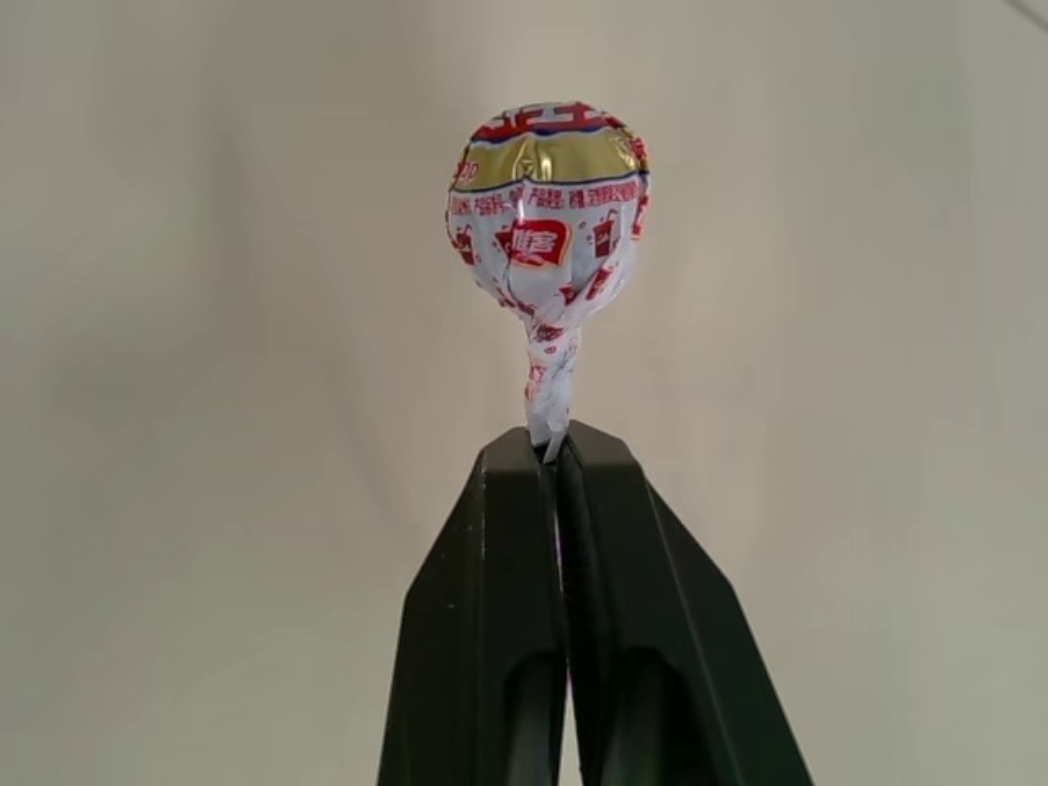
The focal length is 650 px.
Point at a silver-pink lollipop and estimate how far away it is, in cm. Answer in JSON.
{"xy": [551, 182], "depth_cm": 8.1}
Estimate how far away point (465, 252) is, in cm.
8.6
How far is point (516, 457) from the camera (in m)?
0.084
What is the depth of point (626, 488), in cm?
7.4
